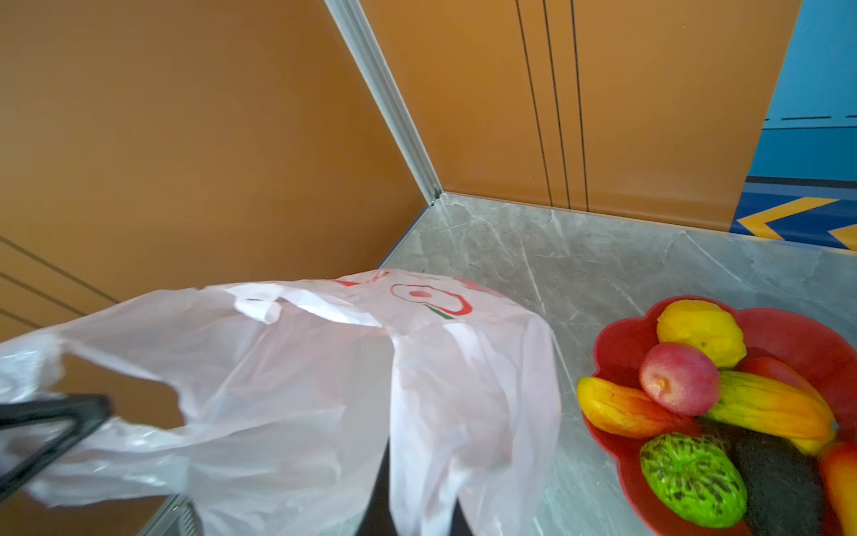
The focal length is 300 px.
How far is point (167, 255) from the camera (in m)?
0.506
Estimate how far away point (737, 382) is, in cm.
28.6
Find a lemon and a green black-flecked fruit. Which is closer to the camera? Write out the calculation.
Lemon: at (694, 322), depth ≈ 31.6 cm
Green black-flecked fruit: at (692, 475), depth ≈ 26.2 cm
Compare the depths: 26.2 < 31.6
Closer to the camera: green black-flecked fruit
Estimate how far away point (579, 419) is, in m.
0.382
